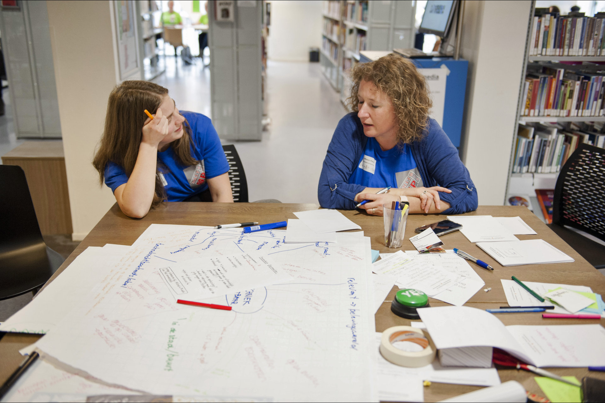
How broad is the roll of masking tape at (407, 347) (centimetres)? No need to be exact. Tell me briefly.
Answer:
Close to 11 centimeters.
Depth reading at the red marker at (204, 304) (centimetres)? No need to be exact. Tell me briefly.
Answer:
About 128 centimeters.
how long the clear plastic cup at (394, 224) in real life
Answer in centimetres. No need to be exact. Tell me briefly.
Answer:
Estimated 12 centimeters.
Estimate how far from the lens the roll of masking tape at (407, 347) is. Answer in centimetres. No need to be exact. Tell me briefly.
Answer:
I'd say 116 centimeters.
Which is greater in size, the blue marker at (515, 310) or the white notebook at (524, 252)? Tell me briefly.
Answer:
Probably the white notebook.
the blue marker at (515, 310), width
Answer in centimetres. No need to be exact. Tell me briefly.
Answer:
Best guess: 1 centimeter.
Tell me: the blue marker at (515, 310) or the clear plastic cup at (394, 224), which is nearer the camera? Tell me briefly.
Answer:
The closer one is the blue marker.
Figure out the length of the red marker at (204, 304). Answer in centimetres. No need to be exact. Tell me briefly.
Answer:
11 centimeters, roughly.
